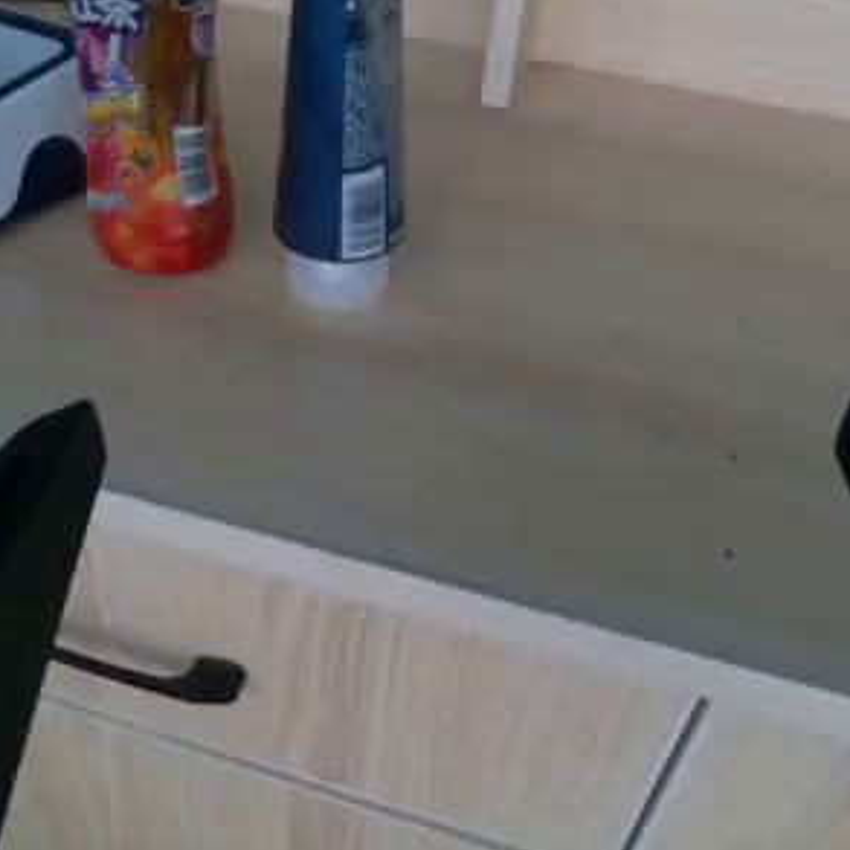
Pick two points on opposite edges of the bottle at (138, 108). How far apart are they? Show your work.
Actual size ≈ 5.3 cm
Endpoints: (89, 111), (220, 105)
Apparent size = √((220 - 89)² + (111 - 105)²) = 131 px
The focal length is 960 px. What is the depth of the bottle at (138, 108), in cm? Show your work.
Distance from the camera = focal length × actual size / apparent size = 960 × 5.3 / 131 = 38.8 cm
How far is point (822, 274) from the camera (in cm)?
49.6
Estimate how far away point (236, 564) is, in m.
0.343
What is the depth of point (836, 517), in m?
0.369
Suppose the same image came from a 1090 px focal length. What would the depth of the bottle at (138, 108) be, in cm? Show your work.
Distance from the camera = focal length × actual size / apparent size = 1090 × 5.3 / 131 = 44.1 cm
